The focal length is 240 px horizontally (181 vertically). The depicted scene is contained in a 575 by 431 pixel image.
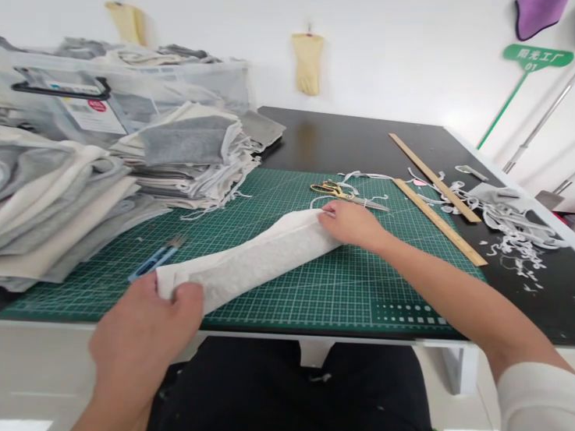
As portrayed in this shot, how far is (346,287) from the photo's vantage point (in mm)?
357

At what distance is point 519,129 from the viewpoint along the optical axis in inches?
37.23

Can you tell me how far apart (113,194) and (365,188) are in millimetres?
468

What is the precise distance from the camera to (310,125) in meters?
1.268

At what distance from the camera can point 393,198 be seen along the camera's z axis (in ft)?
1.722

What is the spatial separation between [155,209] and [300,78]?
100.9 cm

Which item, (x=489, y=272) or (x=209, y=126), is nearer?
(x=489, y=272)

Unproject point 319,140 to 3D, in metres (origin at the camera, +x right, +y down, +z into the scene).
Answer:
(0.160, -0.508, 1.182)

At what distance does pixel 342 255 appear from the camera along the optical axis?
404 millimetres

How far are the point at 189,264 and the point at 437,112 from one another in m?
1.396

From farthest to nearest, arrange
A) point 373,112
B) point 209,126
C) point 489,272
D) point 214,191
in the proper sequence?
point 373,112
point 214,191
point 209,126
point 489,272

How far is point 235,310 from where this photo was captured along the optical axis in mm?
352

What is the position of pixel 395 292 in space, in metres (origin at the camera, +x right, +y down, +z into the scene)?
(0.156, 0.149, 0.341)

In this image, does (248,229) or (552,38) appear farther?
(552,38)

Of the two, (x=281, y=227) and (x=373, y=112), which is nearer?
(x=281, y=227)

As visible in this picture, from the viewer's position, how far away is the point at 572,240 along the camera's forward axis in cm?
39.5

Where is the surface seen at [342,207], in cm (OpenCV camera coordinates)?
(8.1, -1.6, 34.8)

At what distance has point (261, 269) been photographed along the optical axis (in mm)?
344

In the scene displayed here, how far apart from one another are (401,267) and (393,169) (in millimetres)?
803

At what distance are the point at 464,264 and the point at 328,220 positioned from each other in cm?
25.9

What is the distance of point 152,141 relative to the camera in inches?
17.69

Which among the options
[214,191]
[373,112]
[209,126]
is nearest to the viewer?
[209,126]

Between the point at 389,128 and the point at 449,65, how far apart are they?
47.5 cm
